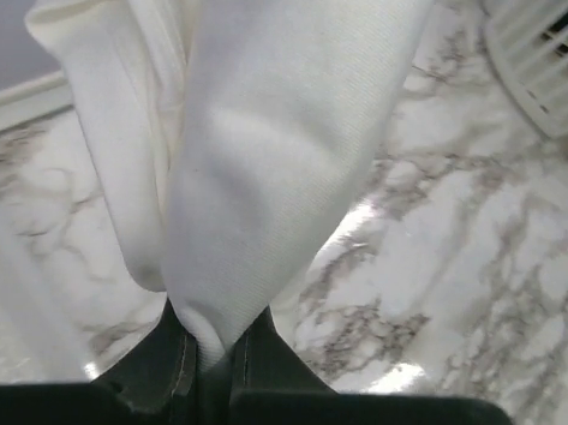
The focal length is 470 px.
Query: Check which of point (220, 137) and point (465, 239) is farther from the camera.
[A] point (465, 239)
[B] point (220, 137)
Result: A
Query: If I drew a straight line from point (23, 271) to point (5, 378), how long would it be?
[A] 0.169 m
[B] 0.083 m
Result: B
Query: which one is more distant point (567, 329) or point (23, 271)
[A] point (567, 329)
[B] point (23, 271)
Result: A
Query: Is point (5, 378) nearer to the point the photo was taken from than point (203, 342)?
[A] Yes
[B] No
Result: B
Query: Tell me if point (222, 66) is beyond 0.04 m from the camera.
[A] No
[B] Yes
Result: B
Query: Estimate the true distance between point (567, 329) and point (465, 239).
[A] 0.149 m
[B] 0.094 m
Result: A
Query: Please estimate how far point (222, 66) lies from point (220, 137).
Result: 0.015 m
